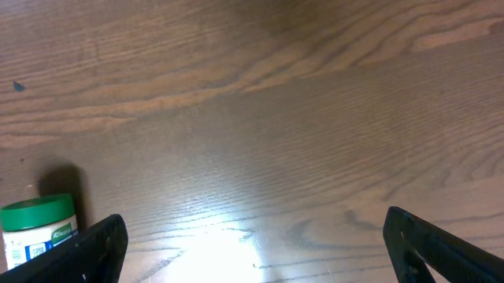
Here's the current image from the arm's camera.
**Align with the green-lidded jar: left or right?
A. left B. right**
A

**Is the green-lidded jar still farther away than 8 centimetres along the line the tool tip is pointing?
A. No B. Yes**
B

